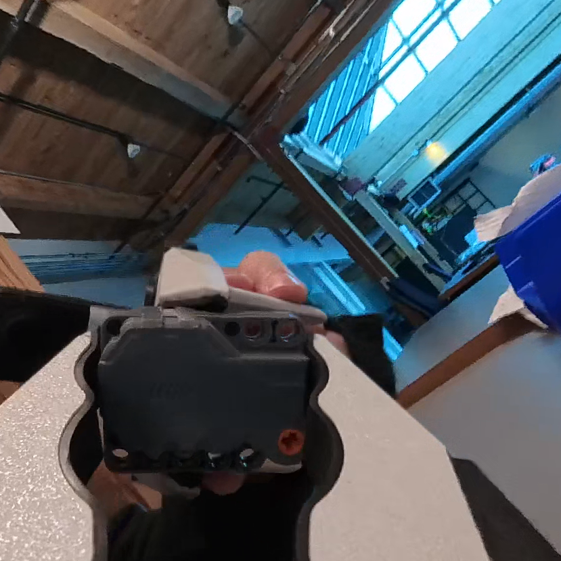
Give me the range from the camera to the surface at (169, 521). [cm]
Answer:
36.4cm.
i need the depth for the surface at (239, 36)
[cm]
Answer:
500.2cm.
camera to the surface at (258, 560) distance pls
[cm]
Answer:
35.3cm.
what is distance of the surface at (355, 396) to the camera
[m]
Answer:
0.106m.
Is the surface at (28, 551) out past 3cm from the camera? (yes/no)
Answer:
Yes.
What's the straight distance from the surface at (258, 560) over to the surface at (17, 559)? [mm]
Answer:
332mm.
